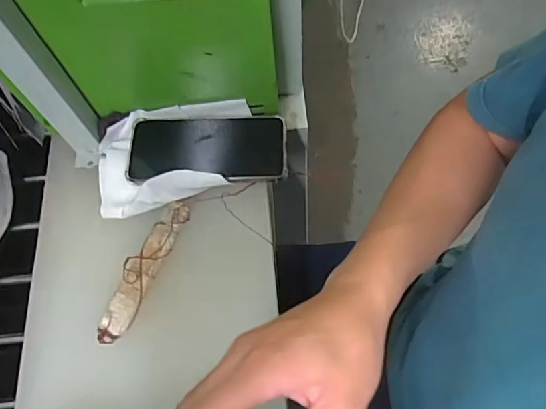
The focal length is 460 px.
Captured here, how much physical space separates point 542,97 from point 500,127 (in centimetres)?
3.9

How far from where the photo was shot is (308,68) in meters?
1.417

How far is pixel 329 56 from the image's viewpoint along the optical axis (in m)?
1.445

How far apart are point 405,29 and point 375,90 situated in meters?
0.225

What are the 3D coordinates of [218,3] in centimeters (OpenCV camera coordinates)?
(-4.4, -16.2, 37.3)

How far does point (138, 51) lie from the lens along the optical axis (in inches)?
16.56

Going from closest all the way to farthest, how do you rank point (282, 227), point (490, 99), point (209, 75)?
point (490, 99) < point (209, 75) < point (282, 227)

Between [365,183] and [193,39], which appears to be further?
[365,183]

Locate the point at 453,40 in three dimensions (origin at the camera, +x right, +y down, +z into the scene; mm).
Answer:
(590, -535, 1488)

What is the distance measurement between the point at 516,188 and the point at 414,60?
1.348 meters

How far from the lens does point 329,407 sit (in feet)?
0.873

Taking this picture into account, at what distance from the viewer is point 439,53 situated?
4.788 feet

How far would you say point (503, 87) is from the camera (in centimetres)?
33.1

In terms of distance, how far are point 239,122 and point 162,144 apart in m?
0.113

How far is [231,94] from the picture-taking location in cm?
49.0

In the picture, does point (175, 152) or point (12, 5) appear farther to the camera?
point (175, 152)

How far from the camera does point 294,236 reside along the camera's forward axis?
845 millimetres

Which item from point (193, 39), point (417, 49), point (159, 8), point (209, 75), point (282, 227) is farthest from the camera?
point (417, 49)

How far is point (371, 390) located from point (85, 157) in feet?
1.291

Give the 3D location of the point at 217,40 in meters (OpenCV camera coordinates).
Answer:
(-0.049, -0.147, 0.416)

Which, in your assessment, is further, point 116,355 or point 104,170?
point 104,170

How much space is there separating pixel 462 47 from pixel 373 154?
490 mm

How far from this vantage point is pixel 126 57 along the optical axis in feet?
1.400
